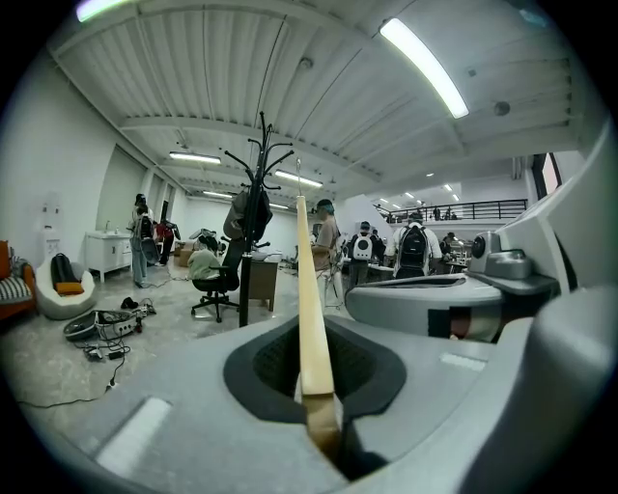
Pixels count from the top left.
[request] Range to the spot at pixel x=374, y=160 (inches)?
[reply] Roughly 104.2 in from the viewpoint.
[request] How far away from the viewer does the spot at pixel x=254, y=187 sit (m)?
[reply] 0.714 m or so.
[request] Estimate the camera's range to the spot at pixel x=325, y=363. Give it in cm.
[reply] Approximately 6.5 cm.
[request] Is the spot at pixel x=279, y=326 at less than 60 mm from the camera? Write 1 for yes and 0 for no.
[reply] 0
